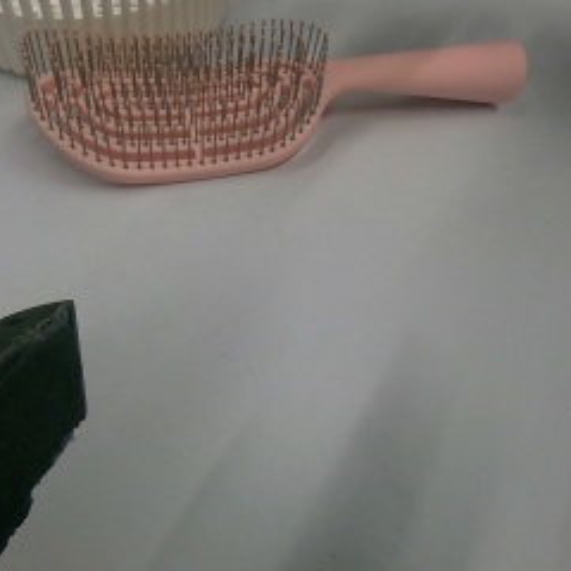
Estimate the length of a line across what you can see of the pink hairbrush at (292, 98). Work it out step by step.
True size ≈ 22.2 cm
Opposite edges: (29, 109), (519, 89)
Size in pixels = sqrt((519 - 29)^2 + (109 - 89)^2) = 490 px
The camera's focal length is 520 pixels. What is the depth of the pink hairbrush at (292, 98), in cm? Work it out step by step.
Depth = focal length * true size / size in pixels = 520 * 22.2 / 490 = 23.6 cm
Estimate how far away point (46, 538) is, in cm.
12.4
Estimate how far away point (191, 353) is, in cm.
16.0
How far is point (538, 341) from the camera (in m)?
0.179
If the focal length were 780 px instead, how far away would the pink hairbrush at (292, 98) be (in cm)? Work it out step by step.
Depth = focal length * true size / size in pixels = 780 * 22.2 / 490 = 35.3 cm
